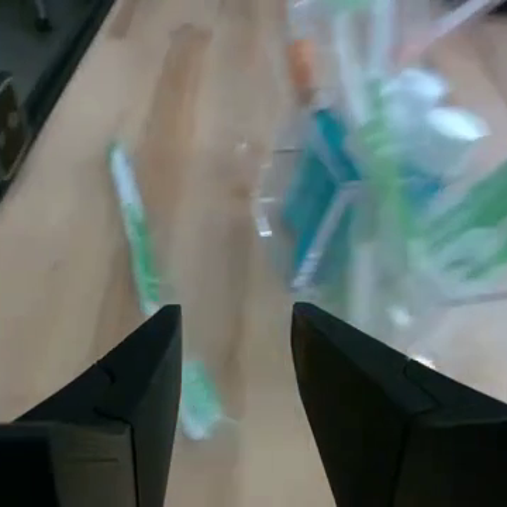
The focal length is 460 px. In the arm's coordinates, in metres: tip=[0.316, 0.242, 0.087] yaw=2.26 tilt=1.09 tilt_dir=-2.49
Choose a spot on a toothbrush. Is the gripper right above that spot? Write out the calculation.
Toothbrush: pixel (149, 297)
Where the gripper would land: (209, 458)
Gap right in the picture ≈ -0.029 m
Gap up in the picture ≈ 0.070 m
Picture right, in the arm's axes = (cos(yaw), sin(yaw)) = (cos(2.26), sin(2.26)) = (-0.636, 0.772)
Picture up, in the arm's axes = (-sin(yaw), cos(yaw)) = (-0.772, -0.636)
Move = gap right · picture right + gap up · picture up = -0.029 · (-0.636, 0.772) + 0.070 · (-0.772, -0.636) = (-0.036, -0.067) m
Goal = tip + move = (0.316, 0.242) + (-0.036, -0.067) = (0.280, 0.175) m
Length of the move = √((-0.036)² + (-0.067)²) = 0.076 m
Lined up (within 0.02 m)? 0.076 ≥ 0.02, so no
